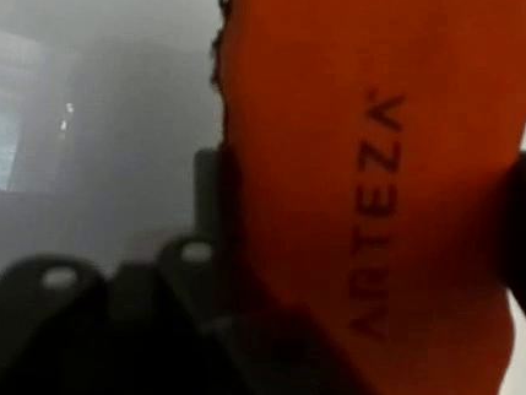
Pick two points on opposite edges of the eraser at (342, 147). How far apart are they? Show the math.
True size ≈ 5.0 cm
Edges: (223, 142), (517, 155)
Size in pixels = √((517 - 223)² + (155 - 142)²) = 294 px
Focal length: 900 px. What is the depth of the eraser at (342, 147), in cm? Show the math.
Depth = focal length × true size / size in pixels = 900 × 5.0 / 294 = 15.3 cm
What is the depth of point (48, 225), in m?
0.241
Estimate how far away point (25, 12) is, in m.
0.238
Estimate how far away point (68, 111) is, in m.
0.242
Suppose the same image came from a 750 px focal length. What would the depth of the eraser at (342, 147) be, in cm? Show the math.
Depth = focal length × true size / size in pixels = 750 × 5.0 / 294 = 12.8 cm
